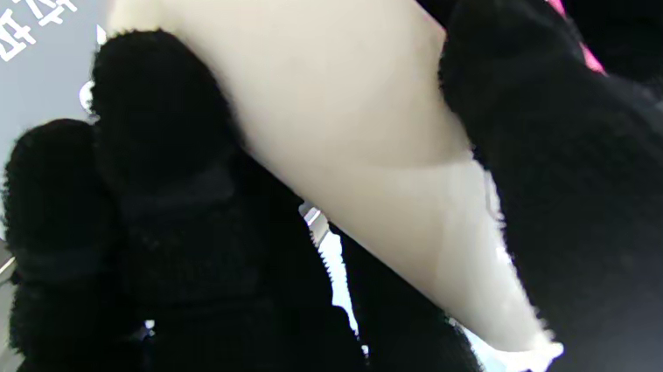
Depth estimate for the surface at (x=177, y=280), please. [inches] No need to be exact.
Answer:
Looks like 3 inches.
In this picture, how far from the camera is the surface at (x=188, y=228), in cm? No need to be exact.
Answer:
7 centimeters.
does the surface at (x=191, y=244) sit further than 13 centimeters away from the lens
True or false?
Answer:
false
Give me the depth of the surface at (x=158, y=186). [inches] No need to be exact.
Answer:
I'd estimate 3 inches.
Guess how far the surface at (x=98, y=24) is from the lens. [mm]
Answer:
It's about 239 millimeters away.
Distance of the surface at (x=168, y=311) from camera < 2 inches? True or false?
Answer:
false
